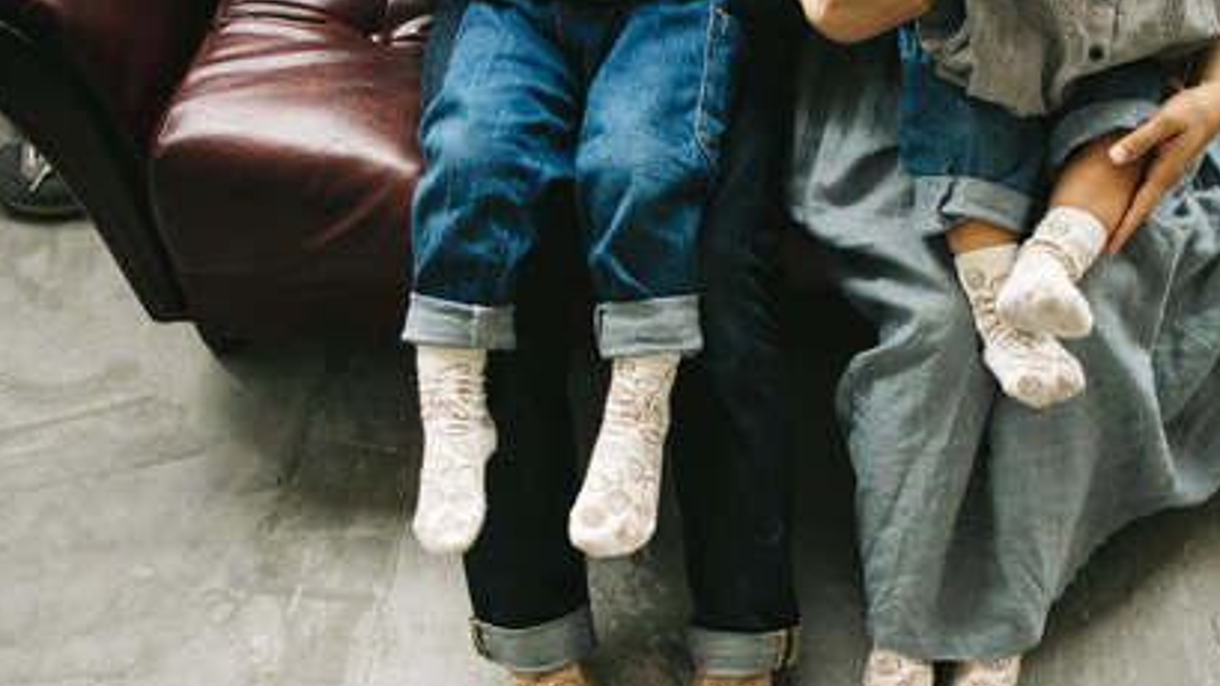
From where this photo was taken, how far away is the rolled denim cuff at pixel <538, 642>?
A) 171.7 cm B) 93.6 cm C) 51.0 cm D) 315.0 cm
A
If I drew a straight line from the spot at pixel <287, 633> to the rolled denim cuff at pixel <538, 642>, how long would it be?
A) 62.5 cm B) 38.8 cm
B
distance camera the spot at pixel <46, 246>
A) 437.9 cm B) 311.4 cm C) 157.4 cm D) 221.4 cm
D
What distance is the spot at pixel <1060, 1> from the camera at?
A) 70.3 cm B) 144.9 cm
B
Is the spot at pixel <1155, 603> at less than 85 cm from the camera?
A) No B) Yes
A
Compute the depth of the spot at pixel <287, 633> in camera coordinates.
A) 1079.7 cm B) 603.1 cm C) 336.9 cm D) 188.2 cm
D
